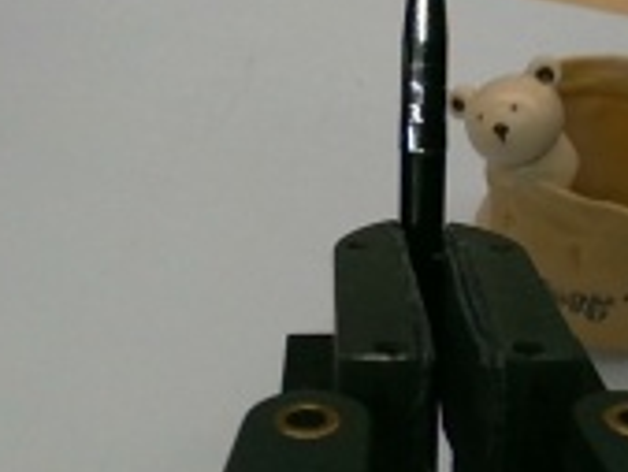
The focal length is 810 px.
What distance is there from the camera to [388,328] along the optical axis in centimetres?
8.2

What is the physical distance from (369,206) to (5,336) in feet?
0.517

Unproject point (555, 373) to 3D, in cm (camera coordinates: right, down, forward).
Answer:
(2.2, 1.3, 7.4)

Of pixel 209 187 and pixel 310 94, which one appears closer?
pixel 209 187

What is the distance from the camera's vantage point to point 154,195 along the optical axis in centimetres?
36.9

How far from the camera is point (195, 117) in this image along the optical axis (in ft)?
1.306

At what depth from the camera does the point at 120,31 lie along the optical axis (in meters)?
0.457

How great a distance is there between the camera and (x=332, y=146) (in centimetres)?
36.8

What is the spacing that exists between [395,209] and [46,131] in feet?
0.616

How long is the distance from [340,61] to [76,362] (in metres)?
0.194

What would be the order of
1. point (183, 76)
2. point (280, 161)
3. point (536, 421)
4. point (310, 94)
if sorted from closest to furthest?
point (536, 421)
point (280, 161)
point (310, 94)
point (183, 76)

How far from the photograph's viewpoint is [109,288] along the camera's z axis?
13.30 inches

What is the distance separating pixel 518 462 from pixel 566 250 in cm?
17.6

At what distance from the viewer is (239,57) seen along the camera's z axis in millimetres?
422

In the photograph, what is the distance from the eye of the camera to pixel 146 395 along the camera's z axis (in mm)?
301

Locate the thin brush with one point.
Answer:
(421, 57)

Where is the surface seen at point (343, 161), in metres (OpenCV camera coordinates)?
(0.014, -0.033, 0.361)

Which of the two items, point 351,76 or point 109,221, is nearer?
point 109,221
